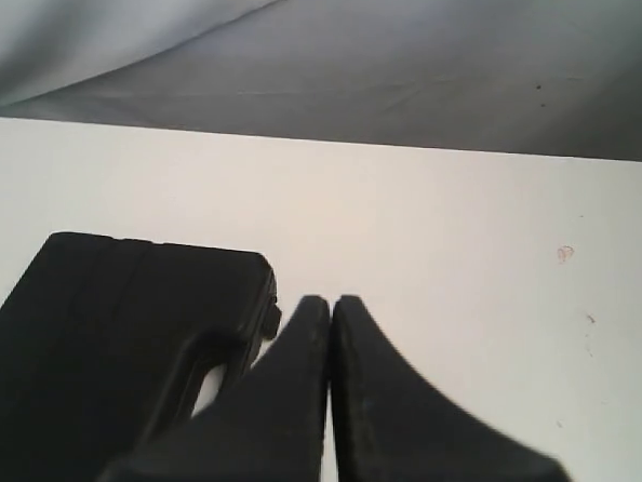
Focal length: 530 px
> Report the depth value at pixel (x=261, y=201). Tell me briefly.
Looks like 23.2 inches.
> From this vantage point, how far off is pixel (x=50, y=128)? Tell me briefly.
The depth is 27.6 inches.
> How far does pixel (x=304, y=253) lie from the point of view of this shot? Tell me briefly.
Looks like 21.2 inches.
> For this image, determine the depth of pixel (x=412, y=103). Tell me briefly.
It's roughly 36.0 inches from the lens.
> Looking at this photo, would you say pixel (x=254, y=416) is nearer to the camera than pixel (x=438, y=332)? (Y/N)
Y
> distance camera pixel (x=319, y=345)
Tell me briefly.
I'd say 3.7 inches.
